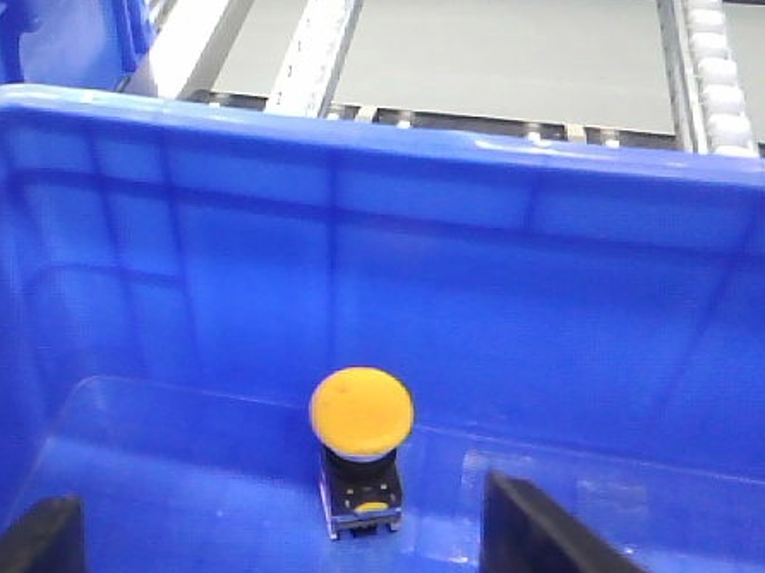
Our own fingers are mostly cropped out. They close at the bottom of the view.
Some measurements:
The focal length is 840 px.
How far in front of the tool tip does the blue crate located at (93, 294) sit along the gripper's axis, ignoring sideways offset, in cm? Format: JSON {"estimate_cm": 24.7}
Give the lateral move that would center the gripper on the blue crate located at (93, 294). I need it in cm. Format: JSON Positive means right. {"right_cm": -7.7}
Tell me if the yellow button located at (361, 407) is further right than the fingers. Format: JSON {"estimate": true}
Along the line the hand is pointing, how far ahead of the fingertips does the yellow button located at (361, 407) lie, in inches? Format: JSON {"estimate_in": 6.8}
